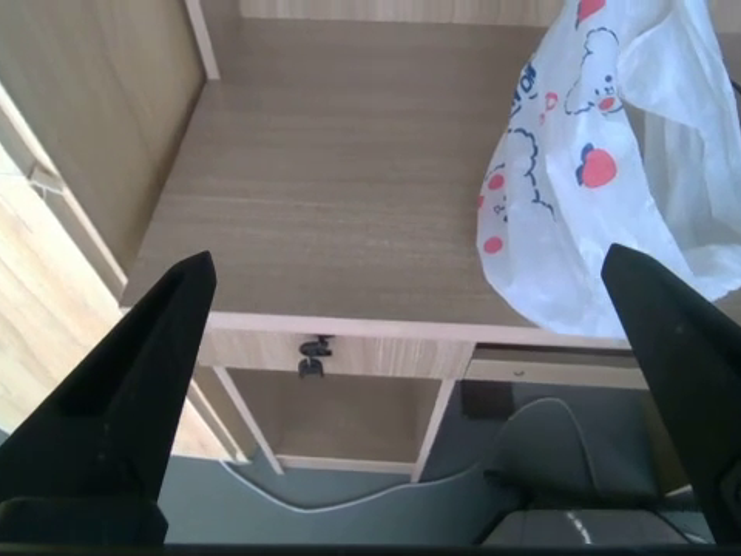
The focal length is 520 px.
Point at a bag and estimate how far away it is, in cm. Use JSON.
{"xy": [607, 155], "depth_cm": 34.3}
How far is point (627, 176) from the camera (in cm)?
33.7
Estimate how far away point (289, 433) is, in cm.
97.7
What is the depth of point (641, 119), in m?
0.51
